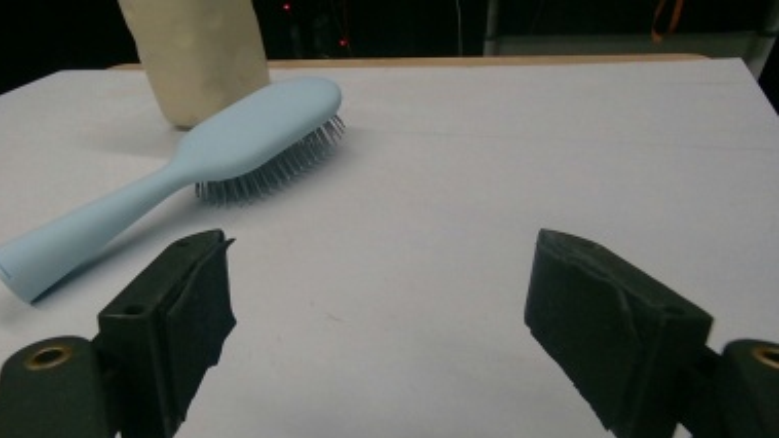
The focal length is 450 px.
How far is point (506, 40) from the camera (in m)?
1.481
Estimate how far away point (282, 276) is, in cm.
21.2
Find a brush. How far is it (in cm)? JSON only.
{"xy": [262, 140], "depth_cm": 25.3}
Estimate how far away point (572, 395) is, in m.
0.145
